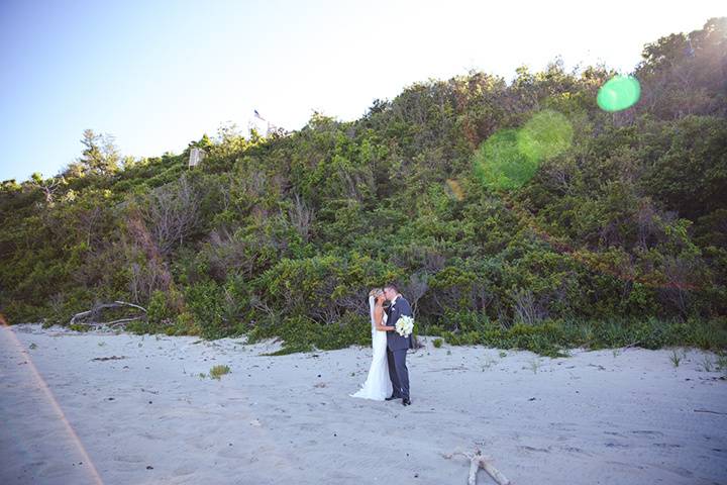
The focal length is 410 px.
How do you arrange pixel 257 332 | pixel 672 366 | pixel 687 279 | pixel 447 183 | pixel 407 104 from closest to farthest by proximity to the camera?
1. pixel 672 366
2. pixel 687 279
3. pixel 257 332
4. pixel 447 183
5. pixel 407 104

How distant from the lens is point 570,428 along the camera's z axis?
4.63m

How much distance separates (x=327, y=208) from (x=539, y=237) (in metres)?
9.26

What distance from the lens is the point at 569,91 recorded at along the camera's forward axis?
2231 centimetres

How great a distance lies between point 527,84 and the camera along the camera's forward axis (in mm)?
23516

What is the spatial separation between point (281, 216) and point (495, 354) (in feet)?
37.6

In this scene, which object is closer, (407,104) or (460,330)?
(460,330)

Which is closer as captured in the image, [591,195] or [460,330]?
[460,330]

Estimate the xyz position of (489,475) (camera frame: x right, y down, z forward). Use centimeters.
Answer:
(107, 199, 354)

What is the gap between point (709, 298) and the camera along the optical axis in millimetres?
8977

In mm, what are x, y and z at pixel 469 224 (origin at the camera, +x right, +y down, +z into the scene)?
(3713, -622, 14562)

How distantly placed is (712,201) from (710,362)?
757 cm

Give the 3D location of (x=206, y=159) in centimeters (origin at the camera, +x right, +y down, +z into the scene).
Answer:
(-1075, -571, 2834)

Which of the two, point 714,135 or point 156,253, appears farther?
point 156,253

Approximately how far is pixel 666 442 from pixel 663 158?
39.9ft

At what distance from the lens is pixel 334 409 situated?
5738mm

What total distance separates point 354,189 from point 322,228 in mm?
3077

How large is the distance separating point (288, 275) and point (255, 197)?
7.73m

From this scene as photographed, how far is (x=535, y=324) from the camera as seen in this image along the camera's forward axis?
976cm

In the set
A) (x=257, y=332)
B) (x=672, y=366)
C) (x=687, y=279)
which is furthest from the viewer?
(x=257, y=332)

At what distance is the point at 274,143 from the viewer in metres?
28.1

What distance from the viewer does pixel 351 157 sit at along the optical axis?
21.7 meters

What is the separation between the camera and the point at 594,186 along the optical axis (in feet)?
48.4
